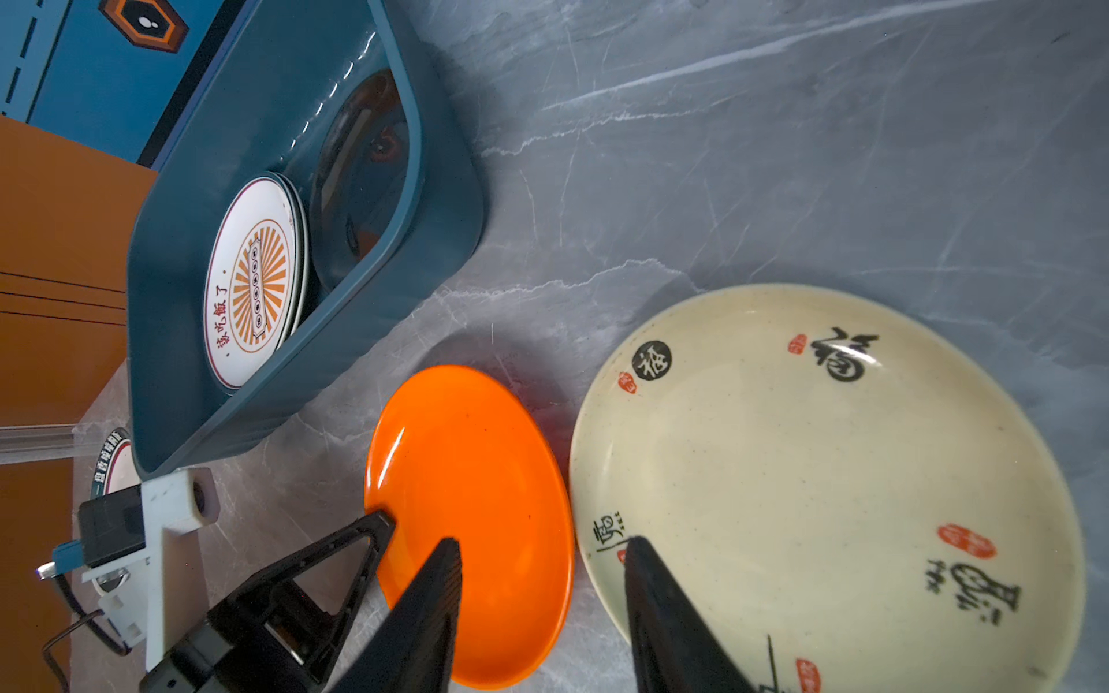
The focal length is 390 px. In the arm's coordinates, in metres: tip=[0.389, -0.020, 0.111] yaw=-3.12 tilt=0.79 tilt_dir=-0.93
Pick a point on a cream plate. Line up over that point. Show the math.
Cream plate: pixel (828, 480)
Spot straight below the gripper: (644, 484)
Gap right in the picture: about 0.067 m
Gap up in the picture: about 0.008 m
Picture right, in the arm's axes = (cos(yaw), sin(yaw)) = (cos(-3.12), sin(-3.12)) = (-1.000, -0.022)
Picture up, in the arm's axes = (-sin(yaw), cos(yaw)) = (0.022, -1.000)
Move = gap right * picture right + gap up * picture up = 0.067 * (-1.000, -0.022) + 0.008 * (0.022, -1.000) = (-0.067, -0.009) m
Goal = tip + move = (0.389, -0.020) + (-0.067, -0.009) = (0.322, -0.029) m
Distance to move = sqrt((-0.067)^2 + (-0.009)^2) = 0.068 m
Lined up before moving (within 0.02 m)? 0.068 >= 0.02, so no
